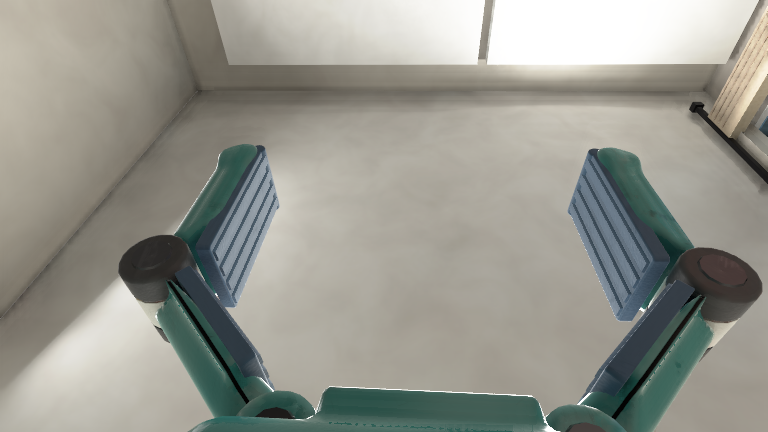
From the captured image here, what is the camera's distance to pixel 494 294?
1.909 m

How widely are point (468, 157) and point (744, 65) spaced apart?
67.45 inches

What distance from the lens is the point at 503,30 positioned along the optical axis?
2.934 meters

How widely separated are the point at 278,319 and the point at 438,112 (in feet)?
6.562

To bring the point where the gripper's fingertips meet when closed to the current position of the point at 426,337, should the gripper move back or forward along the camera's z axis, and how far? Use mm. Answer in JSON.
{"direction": "forward", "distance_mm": 1621}

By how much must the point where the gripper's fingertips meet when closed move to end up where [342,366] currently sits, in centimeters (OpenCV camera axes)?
(-17.6, 60.9, 153.6)

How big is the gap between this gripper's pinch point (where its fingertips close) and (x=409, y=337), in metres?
1.707

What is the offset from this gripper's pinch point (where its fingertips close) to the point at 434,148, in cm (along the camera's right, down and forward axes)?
(32.3, -43.6, 266.8)

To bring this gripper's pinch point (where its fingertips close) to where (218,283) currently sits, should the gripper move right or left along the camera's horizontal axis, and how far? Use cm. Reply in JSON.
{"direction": "left", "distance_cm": 5.4}

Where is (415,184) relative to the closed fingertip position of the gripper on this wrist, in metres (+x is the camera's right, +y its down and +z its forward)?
(0.176, -0.176, 2.387)

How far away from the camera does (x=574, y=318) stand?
5.918ft

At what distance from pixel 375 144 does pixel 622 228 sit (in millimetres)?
2802

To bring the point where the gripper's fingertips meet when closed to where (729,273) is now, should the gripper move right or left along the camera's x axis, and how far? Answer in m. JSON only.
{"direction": "right", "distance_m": 0.058}

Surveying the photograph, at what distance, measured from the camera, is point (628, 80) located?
3.264 m

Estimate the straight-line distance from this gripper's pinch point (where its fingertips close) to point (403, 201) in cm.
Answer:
227.7

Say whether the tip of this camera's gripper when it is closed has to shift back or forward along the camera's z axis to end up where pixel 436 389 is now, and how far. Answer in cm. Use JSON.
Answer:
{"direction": "forward", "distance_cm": 145.6}

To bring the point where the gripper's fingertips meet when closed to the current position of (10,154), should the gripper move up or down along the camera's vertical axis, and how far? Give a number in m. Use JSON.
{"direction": "up", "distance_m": 0.267}

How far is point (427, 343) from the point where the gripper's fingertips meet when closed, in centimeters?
169.6

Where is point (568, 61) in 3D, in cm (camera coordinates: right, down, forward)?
(133.3, -111.6, 304.8)

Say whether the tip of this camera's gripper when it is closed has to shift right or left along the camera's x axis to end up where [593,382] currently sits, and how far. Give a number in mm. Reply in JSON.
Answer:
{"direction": "right", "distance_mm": 27}
